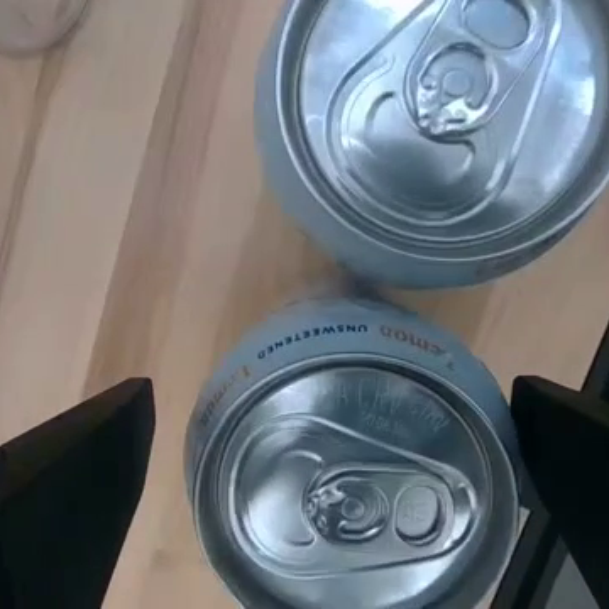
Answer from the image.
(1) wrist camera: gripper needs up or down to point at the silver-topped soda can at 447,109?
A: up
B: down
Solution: A
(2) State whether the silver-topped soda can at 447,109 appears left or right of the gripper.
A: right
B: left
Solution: A
